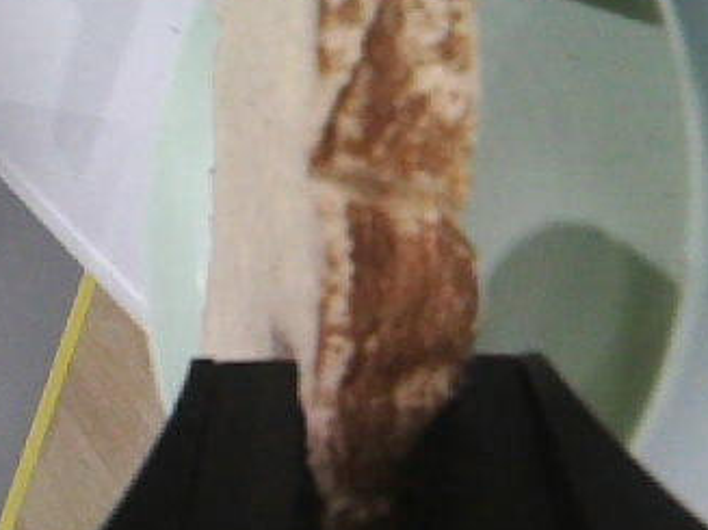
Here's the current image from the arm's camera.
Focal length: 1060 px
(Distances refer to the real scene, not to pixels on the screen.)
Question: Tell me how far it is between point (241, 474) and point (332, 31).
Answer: 1.7in

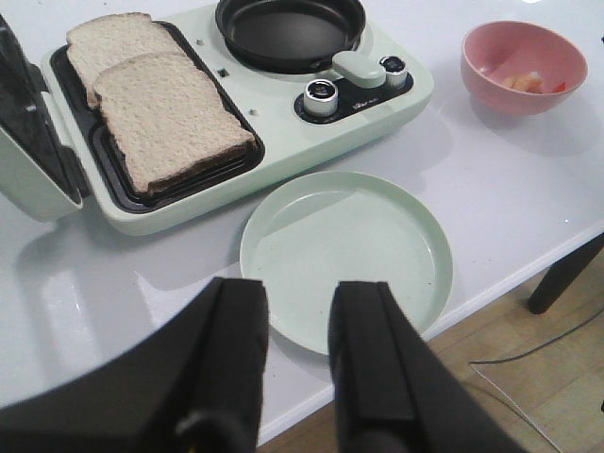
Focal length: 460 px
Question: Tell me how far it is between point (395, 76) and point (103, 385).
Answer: 17.1in

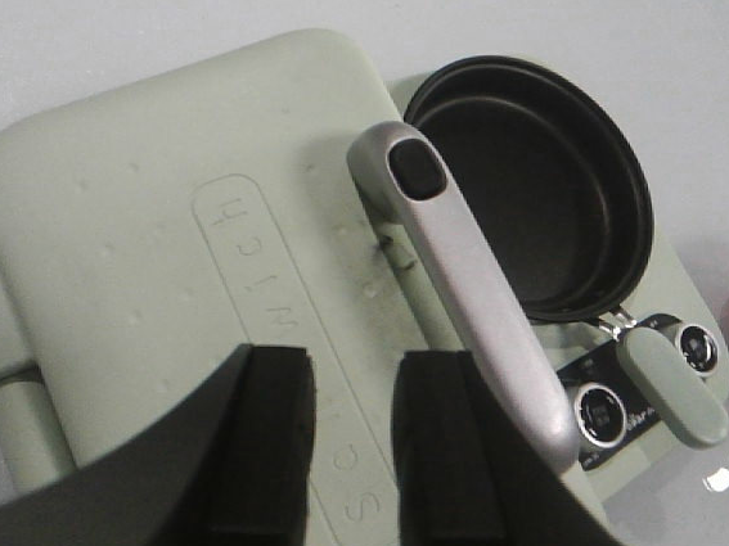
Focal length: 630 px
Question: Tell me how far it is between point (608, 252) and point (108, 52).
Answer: 12.6in

